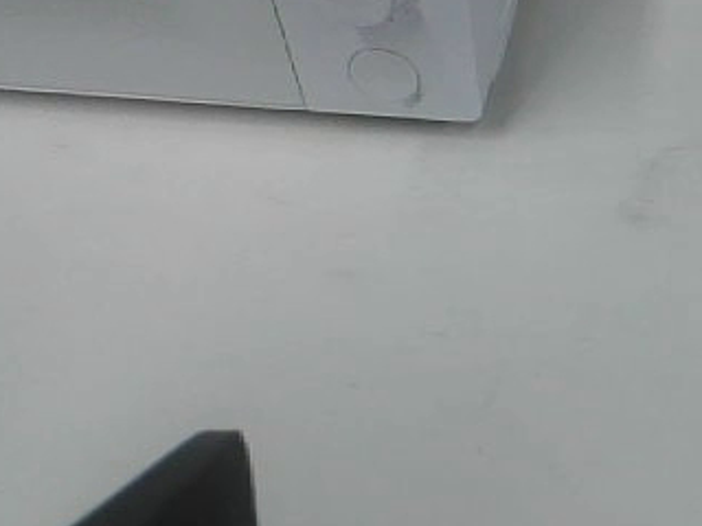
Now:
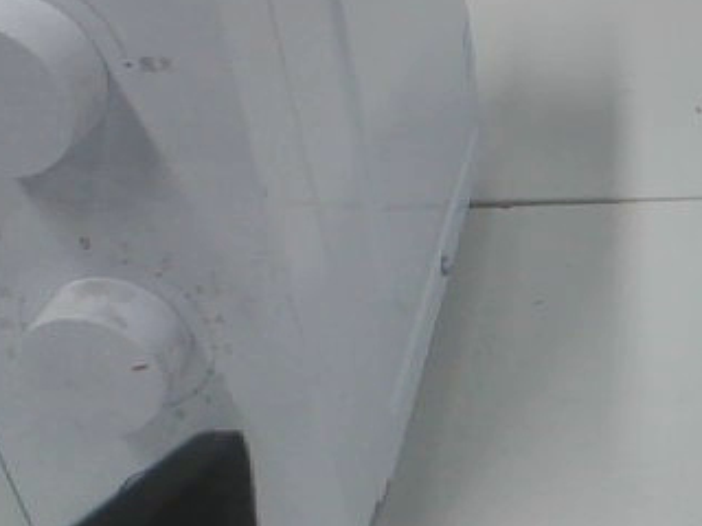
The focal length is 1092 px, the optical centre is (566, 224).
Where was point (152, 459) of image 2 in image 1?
[371, 42]
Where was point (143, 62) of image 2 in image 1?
out of view
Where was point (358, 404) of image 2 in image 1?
[486, 21]
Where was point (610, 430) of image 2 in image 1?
[637, 52]
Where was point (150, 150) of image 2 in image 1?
out of view
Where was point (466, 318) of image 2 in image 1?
out of view
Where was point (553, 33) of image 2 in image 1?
out of view
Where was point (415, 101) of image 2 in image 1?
out of view
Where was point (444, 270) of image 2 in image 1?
out of view
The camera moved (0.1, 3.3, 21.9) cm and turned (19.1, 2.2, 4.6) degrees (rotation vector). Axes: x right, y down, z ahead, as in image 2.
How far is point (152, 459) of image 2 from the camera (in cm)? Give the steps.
Match in image 1: (371, 42)
Lens distortion: small
Corrected for the turn = (371, 42) rotated by (-19.1, -2.2, -4.6) degrees = (327, 427)
Shift in x = 327 - 152 = 175 px
Pixels from centre = 327 - 566 = -239 px
Depth = (focal length * move right - pixels from centre * move ahead) / shift = (1092 * 0.1 - (-239) * 21.9) / 175 = (109.2 - (-5234.1)) / 175 = 5343.3 / 175 = 30.5 cm
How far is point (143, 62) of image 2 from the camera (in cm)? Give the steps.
Match in image 1: out of view, so can't triangulate
Estimated depth: about 24.2 cm
